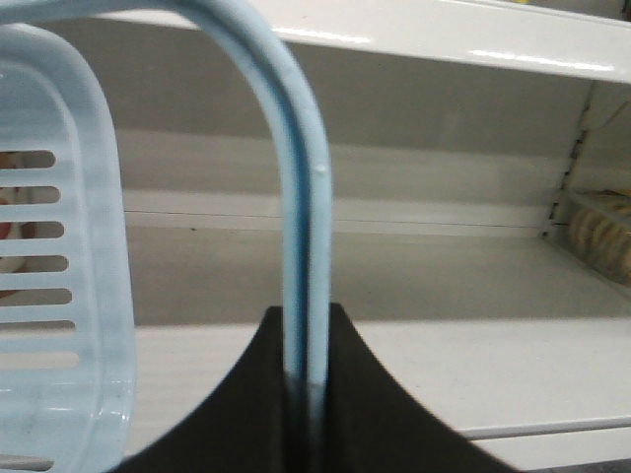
closest between pixel (66, 143) and pixel (352, 162): pixel (66, 143)
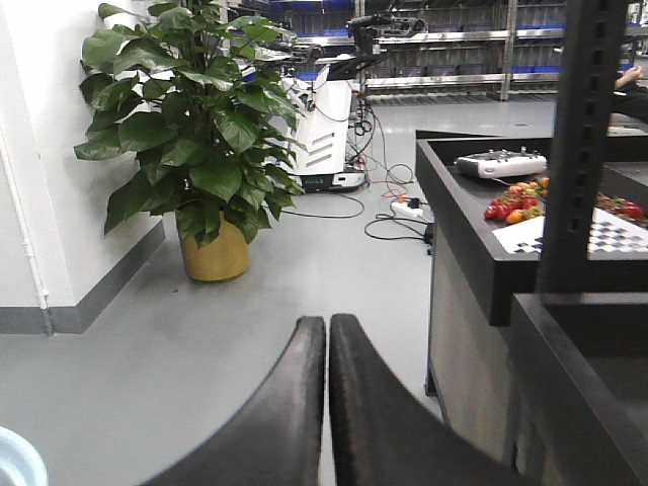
closest between pixel (583, 106) and pixel (190, 55): pixel (583, 106)
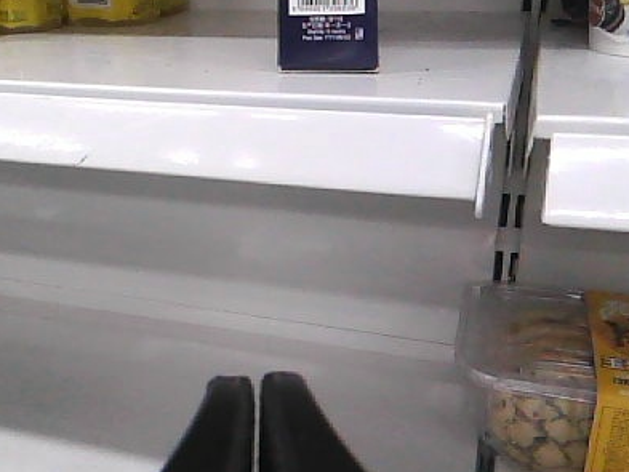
closest between pixel (36, 100) and pixel (173, 445): pixel (36, 100)
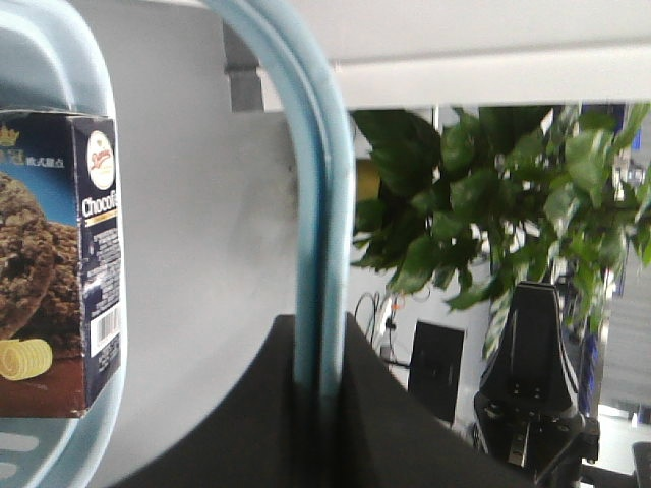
closest between pixel (169, 236) and pixel (355, 387): pixel (355, 387)
